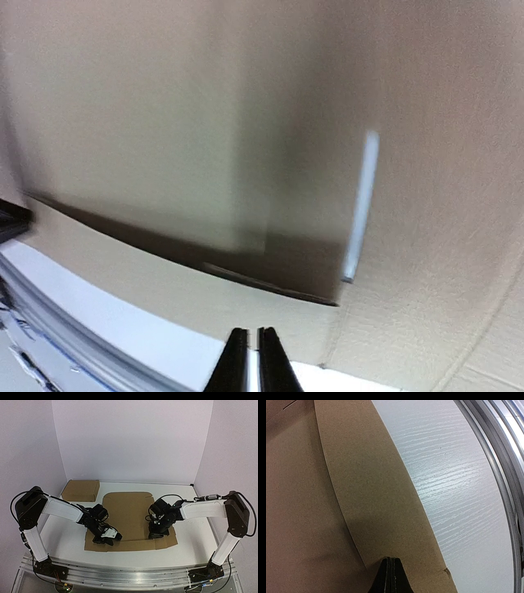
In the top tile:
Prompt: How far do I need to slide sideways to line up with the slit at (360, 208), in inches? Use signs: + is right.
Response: 1.6

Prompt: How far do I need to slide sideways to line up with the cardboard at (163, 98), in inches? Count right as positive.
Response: -1.5

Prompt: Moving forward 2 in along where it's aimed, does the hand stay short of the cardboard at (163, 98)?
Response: yep

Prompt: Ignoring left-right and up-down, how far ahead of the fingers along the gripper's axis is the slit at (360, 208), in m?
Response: 0.028

